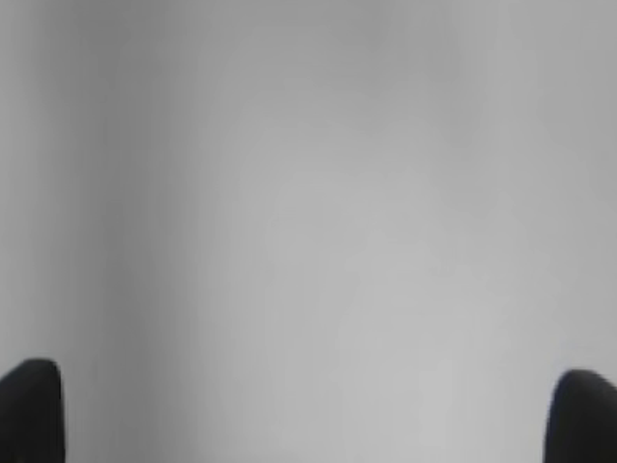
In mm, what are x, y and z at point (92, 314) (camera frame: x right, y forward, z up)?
(-85, 302, -32)

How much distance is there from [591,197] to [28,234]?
215mm

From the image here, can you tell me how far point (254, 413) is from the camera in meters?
0.302

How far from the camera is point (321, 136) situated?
0.949 feet

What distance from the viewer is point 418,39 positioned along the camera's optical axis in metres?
0.284

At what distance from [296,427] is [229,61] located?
0.144 m

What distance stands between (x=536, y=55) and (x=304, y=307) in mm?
128

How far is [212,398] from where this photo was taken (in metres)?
0.302

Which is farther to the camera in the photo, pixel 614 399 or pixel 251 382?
pixel 251 382

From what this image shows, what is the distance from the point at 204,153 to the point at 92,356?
0.300 feet

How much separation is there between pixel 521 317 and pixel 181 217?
5.30 inches

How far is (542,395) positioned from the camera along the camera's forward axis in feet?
0.968

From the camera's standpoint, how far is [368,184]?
0.952 ft

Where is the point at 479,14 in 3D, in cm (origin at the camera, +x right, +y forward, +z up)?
(6.3, 28.1, 8.0)

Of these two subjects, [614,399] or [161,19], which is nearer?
[614,399]

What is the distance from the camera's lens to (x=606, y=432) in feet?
0.333

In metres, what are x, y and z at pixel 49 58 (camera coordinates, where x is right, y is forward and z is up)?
(-0.100, 0.292, 0.067)

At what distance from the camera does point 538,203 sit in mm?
287

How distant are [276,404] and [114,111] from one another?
0.130 m

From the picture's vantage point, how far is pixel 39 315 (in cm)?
30.3
